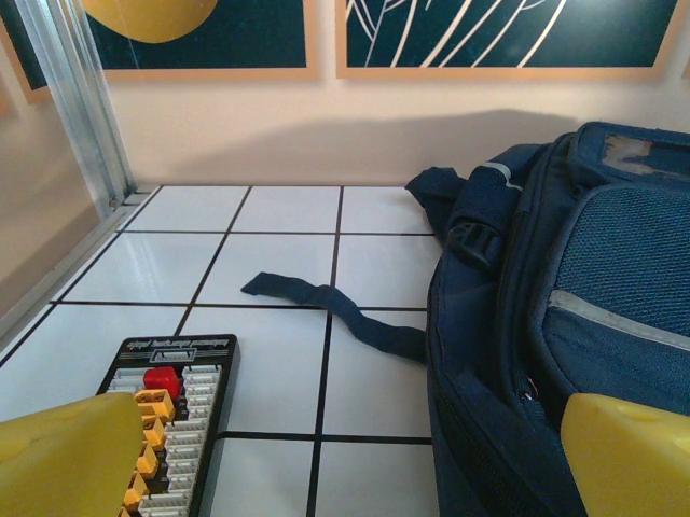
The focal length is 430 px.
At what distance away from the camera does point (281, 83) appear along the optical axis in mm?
448

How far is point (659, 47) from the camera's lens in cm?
41.5

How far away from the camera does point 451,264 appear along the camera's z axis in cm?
25.3

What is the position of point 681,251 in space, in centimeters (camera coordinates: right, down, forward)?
(15.0, -0.4, 18.7)

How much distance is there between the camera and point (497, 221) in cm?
27.7

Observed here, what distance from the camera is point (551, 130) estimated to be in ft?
1.516

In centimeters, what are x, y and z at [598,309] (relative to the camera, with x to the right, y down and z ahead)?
(10.0, 1.9, 16.6)

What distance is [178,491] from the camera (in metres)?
0.177

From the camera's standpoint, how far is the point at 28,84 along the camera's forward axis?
1.291 ft

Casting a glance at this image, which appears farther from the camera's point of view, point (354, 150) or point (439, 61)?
point (354, 150)

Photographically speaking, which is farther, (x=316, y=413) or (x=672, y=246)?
(x=316, y=413)

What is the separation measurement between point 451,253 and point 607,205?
0.087m

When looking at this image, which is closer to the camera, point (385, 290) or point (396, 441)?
point (396, 441)

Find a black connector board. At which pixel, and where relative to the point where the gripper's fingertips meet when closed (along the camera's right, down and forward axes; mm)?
[173,415], offset (-85, 41, 114)

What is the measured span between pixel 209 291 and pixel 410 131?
0.284 meters

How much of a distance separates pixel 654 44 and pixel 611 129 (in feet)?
0.478

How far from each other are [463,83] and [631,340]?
357 millimetres

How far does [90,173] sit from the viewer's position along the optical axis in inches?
18.59
